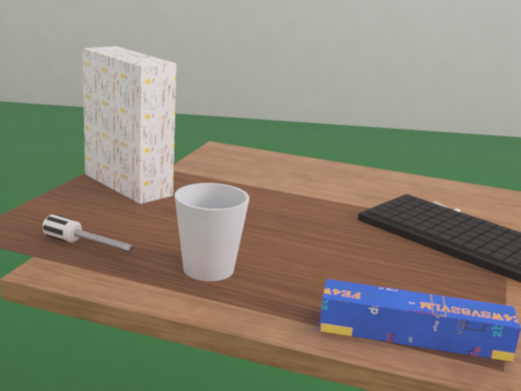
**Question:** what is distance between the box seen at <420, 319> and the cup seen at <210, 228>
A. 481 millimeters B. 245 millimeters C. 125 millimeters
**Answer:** B. 245 millimeters

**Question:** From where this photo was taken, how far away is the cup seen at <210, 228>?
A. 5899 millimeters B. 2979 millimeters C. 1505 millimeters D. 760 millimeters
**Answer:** D. 760 millimeters

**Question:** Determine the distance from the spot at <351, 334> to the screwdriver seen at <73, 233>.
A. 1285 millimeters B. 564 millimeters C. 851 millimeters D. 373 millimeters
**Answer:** D. 373 millimeters

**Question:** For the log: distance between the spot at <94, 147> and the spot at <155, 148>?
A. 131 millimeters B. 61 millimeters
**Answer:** A. 131 millimeters

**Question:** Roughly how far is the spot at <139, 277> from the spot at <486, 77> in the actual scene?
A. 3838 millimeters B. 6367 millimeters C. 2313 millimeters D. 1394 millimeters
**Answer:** A. 3838 millimeters

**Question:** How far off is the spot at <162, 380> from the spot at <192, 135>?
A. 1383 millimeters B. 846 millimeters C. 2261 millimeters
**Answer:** C. 2261 millimeters

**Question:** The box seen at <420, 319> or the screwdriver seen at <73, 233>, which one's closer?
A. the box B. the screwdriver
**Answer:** A. the box

